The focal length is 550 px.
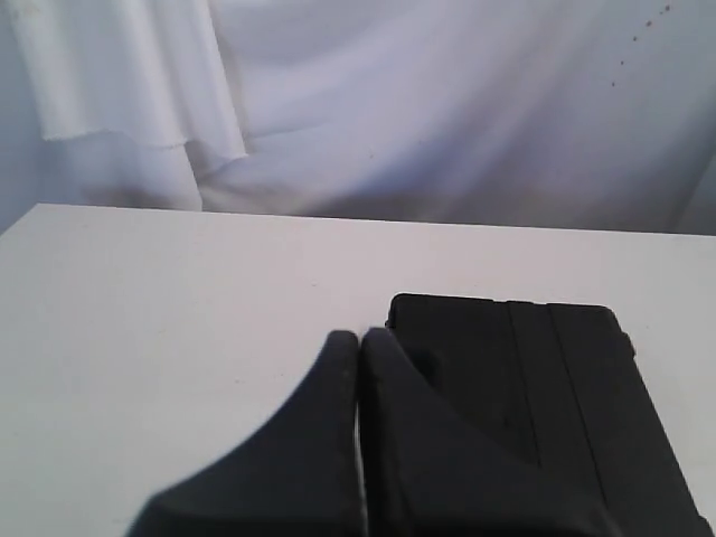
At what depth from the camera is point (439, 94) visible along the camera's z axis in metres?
0.807

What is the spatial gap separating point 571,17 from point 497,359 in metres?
0.511

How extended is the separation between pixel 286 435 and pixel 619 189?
921 mm

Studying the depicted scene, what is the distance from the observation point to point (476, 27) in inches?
29.57

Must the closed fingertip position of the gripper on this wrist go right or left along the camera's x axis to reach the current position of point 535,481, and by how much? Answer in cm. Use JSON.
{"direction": "right", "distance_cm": 1.8}

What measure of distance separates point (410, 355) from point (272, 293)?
214mm

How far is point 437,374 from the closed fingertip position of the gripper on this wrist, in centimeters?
35.4

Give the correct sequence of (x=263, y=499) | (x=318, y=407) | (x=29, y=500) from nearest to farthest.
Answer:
(x=263, y=499) → (x=318, y=407) → (x=29, y=500)

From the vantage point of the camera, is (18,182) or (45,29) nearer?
(45,29)

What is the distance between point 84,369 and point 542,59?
2.258 feet

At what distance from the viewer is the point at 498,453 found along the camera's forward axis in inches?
2.77

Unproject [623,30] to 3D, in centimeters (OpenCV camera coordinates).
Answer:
(36.0, -28.6, 74.8)

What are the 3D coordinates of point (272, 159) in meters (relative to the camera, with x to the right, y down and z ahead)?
(-0.136, -0.137, 0.894)

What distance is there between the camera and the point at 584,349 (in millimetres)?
483

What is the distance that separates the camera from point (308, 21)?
76.3 cm

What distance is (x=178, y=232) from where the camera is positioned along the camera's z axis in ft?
2.436

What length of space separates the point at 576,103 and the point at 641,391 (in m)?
0.494

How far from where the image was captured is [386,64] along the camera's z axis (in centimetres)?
78.9

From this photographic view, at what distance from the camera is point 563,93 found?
2.628 ft

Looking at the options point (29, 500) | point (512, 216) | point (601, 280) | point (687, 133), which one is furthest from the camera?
point (512, 216)

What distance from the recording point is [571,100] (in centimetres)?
80.6

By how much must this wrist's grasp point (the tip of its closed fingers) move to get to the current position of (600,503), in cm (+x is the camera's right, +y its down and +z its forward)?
(15.9, 14.0, 24.7)

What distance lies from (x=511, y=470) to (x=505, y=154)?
84.4cm

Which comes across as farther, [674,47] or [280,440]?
[674,47]

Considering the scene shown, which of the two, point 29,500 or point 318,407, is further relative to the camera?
point 29,500

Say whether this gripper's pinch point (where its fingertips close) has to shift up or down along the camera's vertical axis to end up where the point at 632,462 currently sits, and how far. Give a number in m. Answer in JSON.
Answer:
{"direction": "down", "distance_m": 0.122}

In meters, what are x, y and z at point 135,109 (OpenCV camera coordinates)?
(-0.314, -0.192, 0.792)
